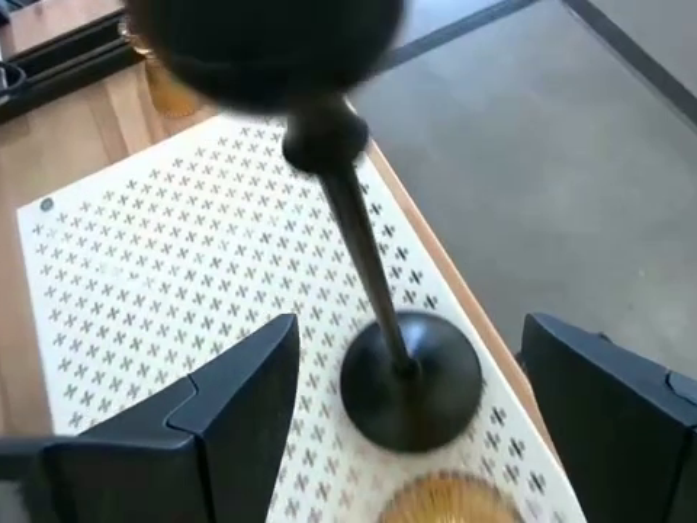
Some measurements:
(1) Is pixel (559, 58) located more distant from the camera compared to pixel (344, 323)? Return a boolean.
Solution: True
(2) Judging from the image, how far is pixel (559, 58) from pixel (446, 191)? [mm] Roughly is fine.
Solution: Roughly 646 millimeters in a straight line.
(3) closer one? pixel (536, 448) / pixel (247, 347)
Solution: Pixel (247, 347), it seems.
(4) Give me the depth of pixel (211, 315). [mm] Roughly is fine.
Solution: Its depth is about 266 millimeters.
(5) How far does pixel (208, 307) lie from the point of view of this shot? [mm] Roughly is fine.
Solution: Roughly 269 millimeters from the viewpoint.
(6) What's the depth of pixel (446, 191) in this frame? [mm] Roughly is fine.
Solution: Maybe 1413 millimeters.
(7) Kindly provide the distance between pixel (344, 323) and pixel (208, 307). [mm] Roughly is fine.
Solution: The distance is about 78 millimeters.
